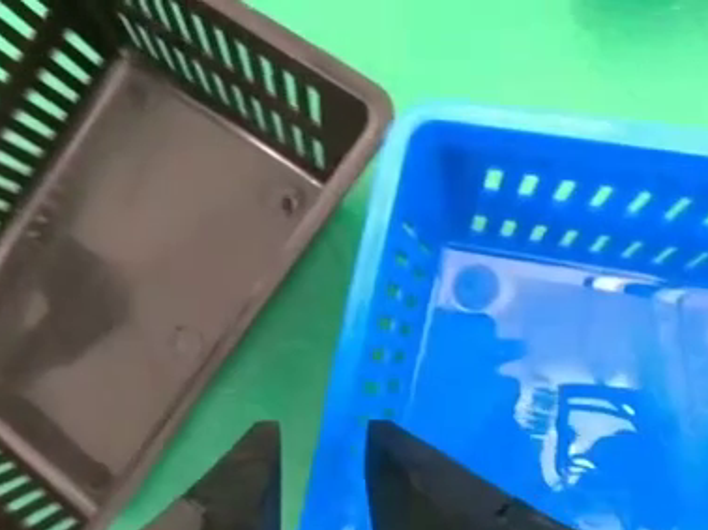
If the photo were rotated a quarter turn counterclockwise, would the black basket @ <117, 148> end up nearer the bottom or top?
Bottom
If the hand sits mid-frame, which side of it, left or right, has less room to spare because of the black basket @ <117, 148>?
Left
